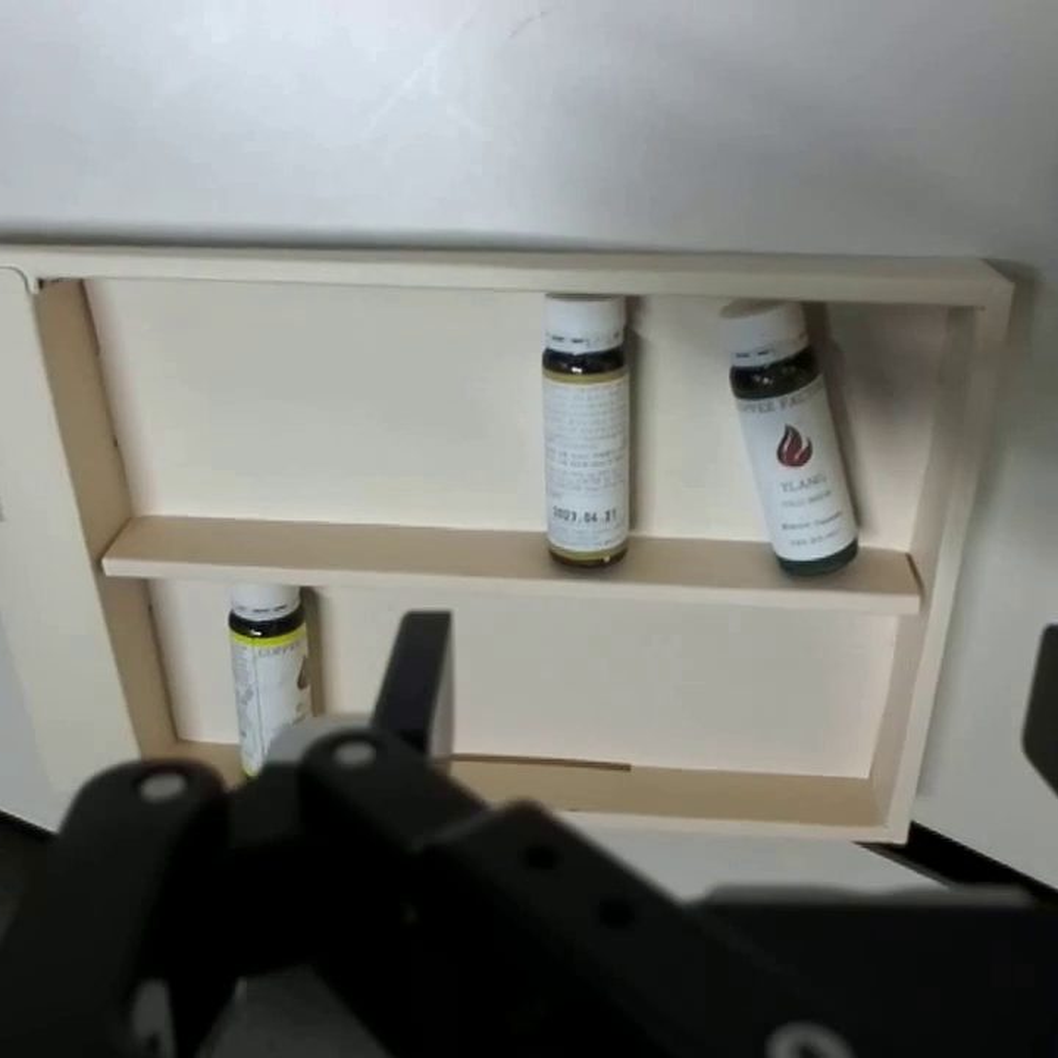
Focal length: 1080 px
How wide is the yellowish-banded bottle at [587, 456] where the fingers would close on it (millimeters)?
Roughly 24 mm.

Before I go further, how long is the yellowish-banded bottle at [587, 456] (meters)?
Roughly 0.078 m.

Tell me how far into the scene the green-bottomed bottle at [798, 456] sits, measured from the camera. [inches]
Roughly 11.3 in.

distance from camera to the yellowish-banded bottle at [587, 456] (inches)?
Roughly 11.6 in.

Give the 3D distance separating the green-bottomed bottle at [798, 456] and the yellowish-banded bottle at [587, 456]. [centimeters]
Roughly 5.7 cm.

